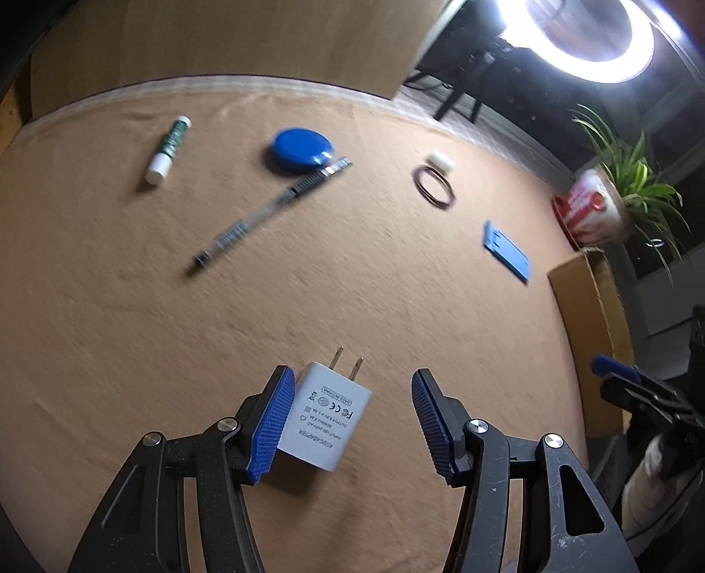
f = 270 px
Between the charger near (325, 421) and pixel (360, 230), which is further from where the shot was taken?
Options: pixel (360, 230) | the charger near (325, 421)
pixel (360, 230)
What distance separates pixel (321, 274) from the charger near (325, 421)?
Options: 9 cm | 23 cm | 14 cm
9 cm
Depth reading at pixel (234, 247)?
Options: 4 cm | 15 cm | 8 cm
15 cm
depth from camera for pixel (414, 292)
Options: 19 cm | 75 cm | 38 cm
19 cm
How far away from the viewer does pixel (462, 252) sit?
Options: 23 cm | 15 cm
23 cm
